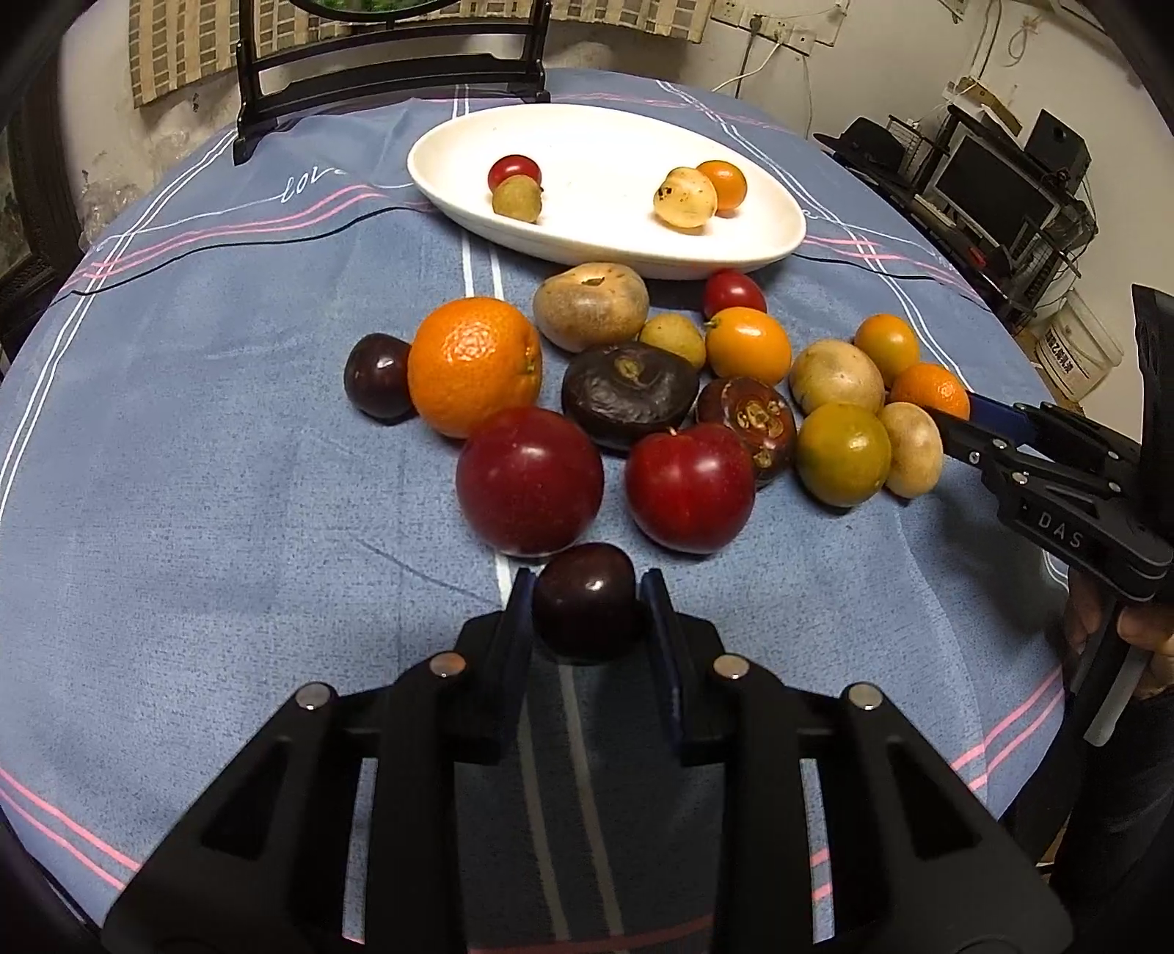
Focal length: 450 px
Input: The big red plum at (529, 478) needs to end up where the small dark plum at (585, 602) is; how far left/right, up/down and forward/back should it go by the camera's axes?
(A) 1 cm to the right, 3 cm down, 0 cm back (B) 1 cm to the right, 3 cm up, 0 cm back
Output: A
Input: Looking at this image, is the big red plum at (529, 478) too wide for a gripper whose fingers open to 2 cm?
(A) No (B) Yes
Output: B
